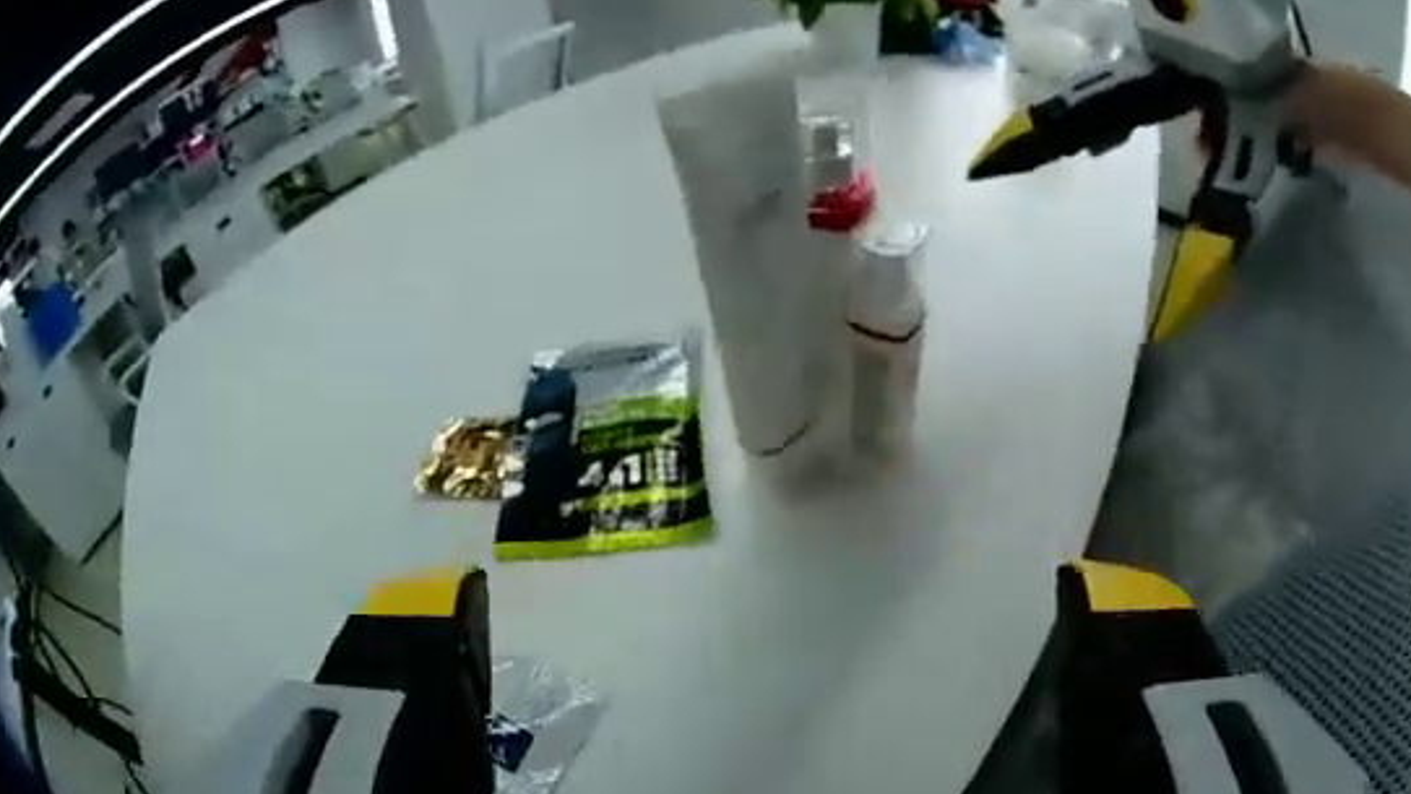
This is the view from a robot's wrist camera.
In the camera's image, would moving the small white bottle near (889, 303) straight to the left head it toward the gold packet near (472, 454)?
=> yes
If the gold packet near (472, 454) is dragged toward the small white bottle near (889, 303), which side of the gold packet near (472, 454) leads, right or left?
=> right
